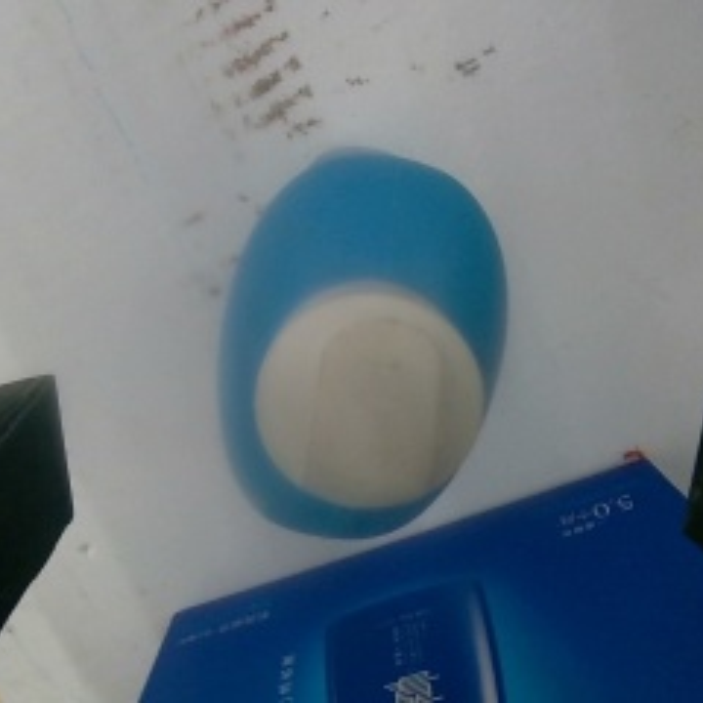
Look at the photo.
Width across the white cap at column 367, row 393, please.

31 millimeters.

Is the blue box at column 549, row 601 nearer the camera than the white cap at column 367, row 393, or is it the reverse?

The white cap.

